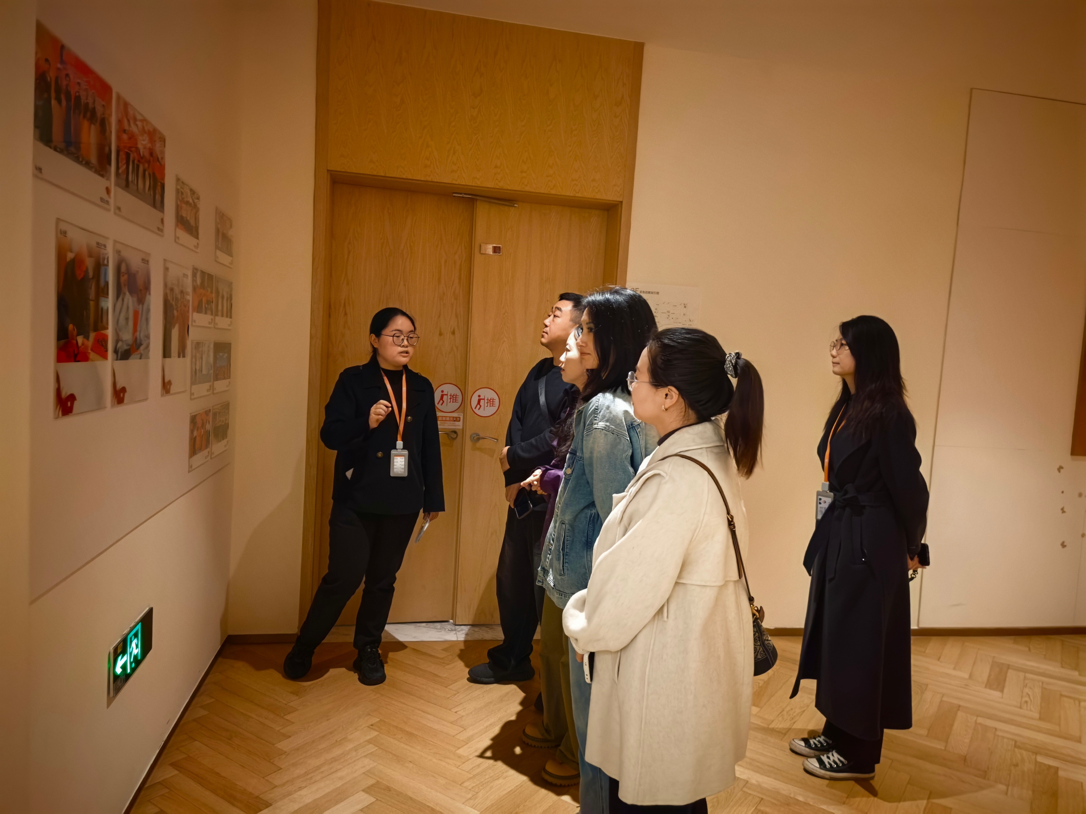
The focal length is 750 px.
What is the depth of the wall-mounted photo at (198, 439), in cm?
288.2
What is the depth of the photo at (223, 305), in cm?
317.2
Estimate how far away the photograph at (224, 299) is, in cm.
317.2
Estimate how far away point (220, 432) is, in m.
3.210
